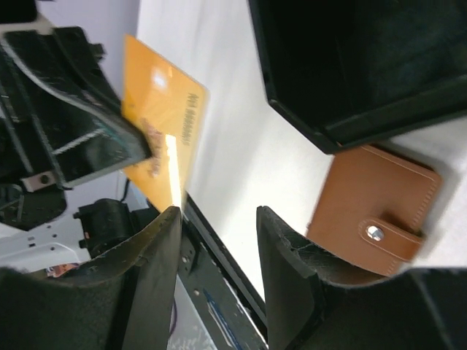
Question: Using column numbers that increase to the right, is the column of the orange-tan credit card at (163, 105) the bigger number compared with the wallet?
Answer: no

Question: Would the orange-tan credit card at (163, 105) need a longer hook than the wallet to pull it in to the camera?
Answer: no

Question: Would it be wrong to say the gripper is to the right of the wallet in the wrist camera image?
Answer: yes

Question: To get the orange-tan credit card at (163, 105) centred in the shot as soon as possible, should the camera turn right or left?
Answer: left

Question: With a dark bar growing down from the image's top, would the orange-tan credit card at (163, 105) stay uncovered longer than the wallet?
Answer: no

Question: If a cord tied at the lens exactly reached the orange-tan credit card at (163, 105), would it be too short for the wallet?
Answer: yes

